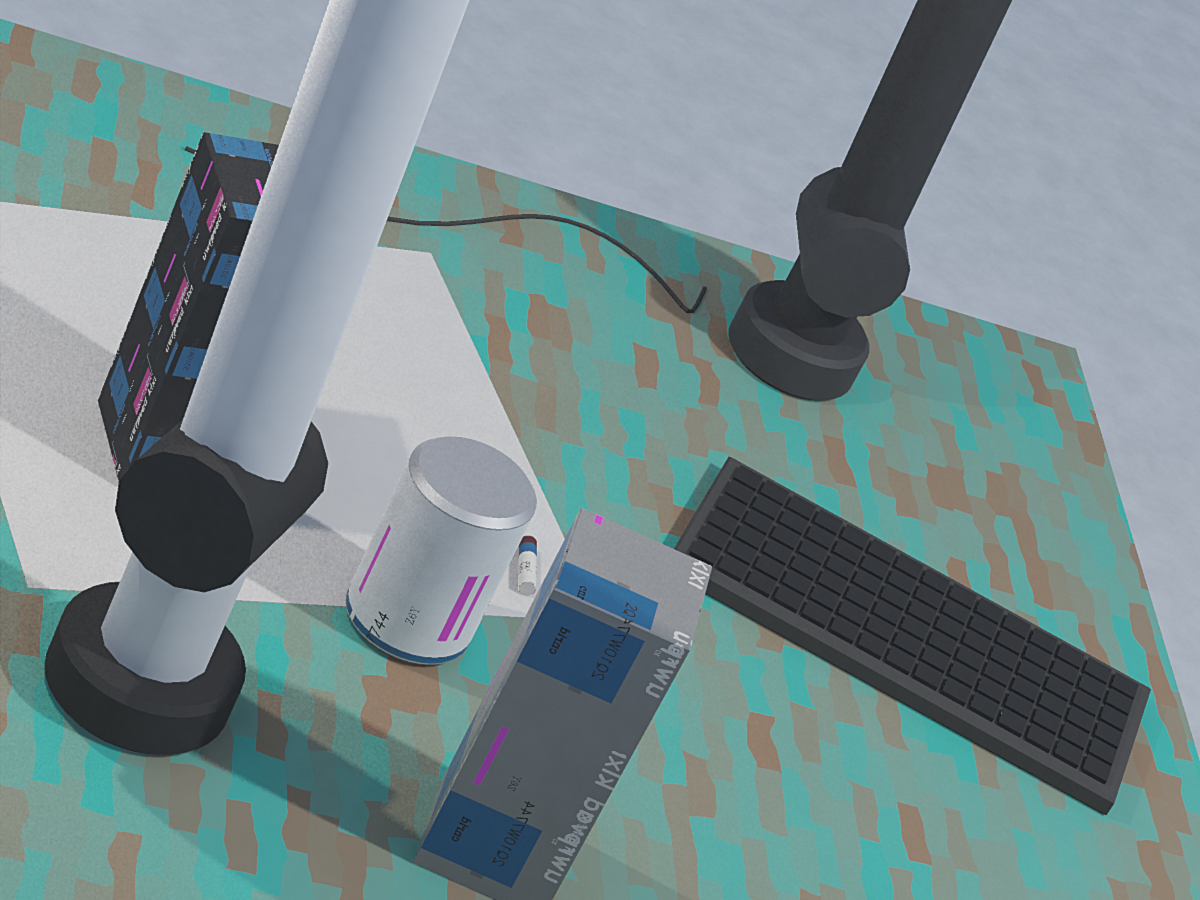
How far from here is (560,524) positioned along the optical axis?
200.5cm

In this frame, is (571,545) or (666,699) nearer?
(571,545)

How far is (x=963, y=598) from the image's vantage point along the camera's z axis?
6.829 feet

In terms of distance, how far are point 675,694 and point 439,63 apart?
528mm

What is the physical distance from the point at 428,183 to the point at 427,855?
65.1cm

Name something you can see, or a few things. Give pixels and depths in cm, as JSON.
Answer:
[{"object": "box", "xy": [564, 711], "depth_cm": 165.7}, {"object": "keyboard", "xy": [916, 634], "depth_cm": 203.2}]

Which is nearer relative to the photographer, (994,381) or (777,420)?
(777,420)

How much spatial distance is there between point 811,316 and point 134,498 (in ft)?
2.232

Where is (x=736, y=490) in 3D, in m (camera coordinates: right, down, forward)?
(0.084, 0.025, 2.075)

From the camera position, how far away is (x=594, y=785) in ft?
5.506

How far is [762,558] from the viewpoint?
6.659 feet

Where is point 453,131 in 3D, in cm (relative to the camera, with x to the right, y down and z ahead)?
(-18.0, -39.2, 413.3)

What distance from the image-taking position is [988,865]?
1913mm

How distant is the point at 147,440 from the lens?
1849 mm

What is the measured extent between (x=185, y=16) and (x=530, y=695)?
8.423 ft

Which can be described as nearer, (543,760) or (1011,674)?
(543,760)

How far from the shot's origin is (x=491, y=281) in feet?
7.160

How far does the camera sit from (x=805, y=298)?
7.208 feet
